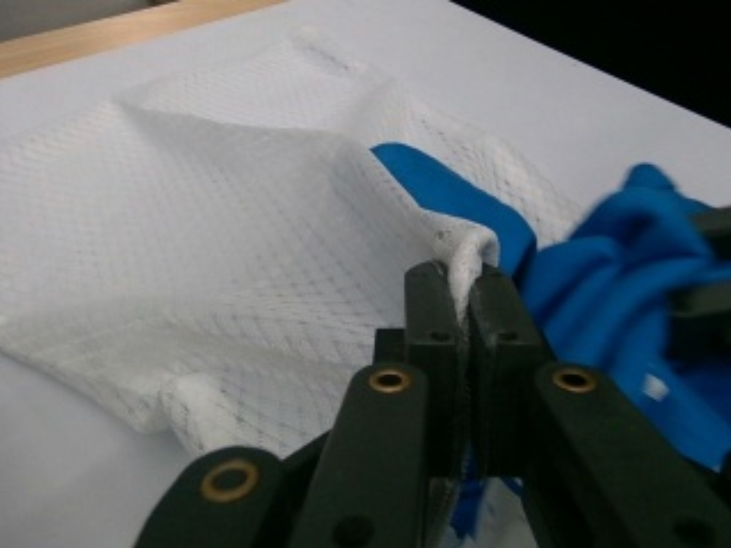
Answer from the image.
Prompt: Next, the distance between the surface at (151,259) and the surface at (396,428).
[A] 19.5 centimeters
[B] 41.5 centimeters
Response: A

Prompt: Tell me how far into the scene the surface at (151,259) sits, measured from the camera.
[A] 22.7 centimeters
[B] 12.3 centimeters
[C] 42.1 centimeters
[D] 6.6 centimeters
Response: A

Prompt: The surface at (604,359) is how far from the camera?
[A] 17.8 centimeters
[B] 9.2 centimeters
[C] 4.8 centimeters
[D] 34.2 centimeters
Response: B

Prompt: Checking: how far is the surface at (435,58) from my camera right now?
[A] 68.6 centimeters
[B] 35.9 centimeters
Response: B

